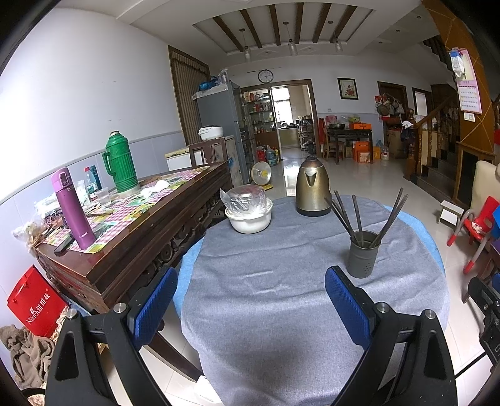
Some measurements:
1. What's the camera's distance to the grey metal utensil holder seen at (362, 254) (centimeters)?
37.6 cm
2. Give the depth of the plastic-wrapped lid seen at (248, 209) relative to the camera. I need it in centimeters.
64.8 cm
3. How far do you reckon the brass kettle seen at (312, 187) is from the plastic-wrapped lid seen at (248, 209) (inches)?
10.1 in
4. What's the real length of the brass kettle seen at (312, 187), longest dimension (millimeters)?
241 mm
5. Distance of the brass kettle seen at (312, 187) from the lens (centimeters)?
68.6 cm
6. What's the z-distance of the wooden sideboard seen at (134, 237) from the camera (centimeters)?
42.9 cm
